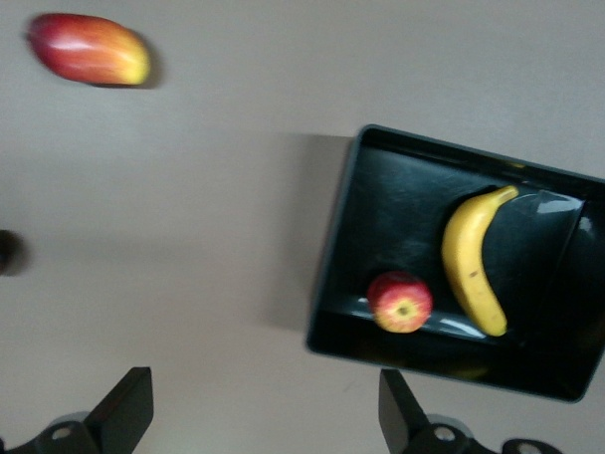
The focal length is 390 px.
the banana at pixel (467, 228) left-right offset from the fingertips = right by 8.5 inches
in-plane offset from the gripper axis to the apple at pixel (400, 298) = right by 5.3 inches, down by 0.9 inches
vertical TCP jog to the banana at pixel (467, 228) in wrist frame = up by 2.1 inches
